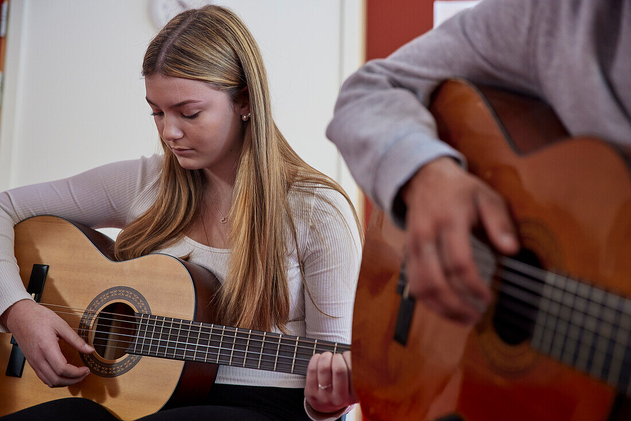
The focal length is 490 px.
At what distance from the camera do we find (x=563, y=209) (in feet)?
1.46

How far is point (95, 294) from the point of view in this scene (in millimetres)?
1144

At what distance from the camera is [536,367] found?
0.45m

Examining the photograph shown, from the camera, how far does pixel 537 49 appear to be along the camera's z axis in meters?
0.54

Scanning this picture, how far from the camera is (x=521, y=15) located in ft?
1.82

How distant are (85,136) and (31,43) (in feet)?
1.80

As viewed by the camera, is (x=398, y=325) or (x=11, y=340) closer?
(x=398, y=325)

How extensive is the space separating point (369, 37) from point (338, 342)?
5.03 feet

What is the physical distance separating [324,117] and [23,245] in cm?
129

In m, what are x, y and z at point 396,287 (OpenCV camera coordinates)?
(0.10, 0.10, 0.61)

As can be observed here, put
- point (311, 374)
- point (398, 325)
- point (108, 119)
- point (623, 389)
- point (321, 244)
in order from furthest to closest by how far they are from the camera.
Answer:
point (108, 119)
point (321, 244)
point (311, 374)
point (398, 325)
point (623, 389)

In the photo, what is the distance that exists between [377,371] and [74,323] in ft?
2.69

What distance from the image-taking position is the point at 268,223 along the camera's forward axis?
45.1 inches

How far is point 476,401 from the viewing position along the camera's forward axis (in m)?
0.49

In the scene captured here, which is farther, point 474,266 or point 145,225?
point 145,225

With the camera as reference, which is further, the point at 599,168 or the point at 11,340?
the point at 11,340

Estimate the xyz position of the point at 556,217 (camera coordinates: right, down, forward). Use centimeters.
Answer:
(22, 1, 45)

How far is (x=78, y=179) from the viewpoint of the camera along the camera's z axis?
136 cm

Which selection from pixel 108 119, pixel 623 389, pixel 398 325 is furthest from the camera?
pixel 108 119

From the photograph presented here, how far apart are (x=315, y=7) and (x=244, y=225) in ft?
4.58

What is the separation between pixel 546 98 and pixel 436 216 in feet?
0.74

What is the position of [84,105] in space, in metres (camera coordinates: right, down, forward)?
(-1.09, -0.50, 2.32)

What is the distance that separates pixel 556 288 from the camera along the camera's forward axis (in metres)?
0.43
